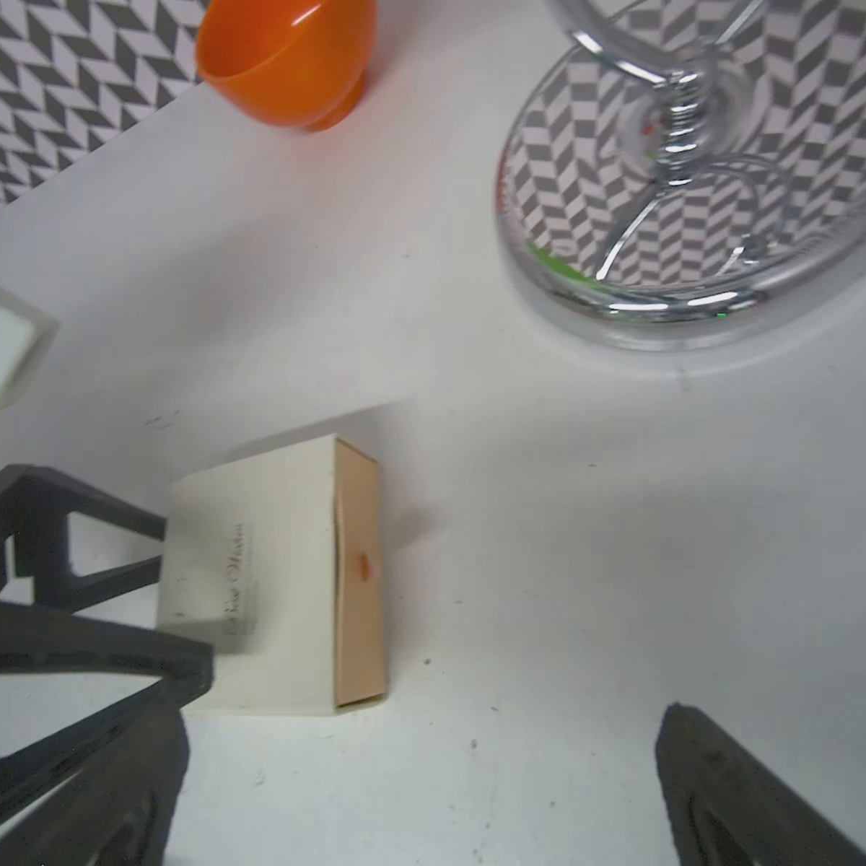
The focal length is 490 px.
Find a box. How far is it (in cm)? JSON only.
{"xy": [270, 587], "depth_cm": 17.5}
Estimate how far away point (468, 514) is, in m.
0.184
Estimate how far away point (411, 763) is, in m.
0.168
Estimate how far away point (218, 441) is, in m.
0.252
